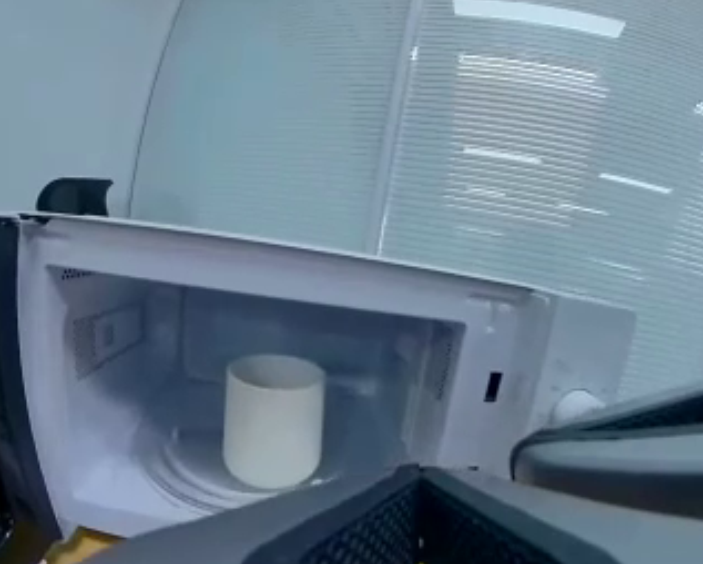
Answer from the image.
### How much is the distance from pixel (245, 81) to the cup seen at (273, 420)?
130.0 centimetres.

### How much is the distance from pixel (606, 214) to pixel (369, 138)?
73.7 centimetres.

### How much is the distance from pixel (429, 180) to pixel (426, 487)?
93.5 centimetres.

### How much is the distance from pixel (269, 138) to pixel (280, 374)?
102.1 centimetres.

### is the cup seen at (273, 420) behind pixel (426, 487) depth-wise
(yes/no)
Yes.

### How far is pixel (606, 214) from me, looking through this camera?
75.4 centimetres.

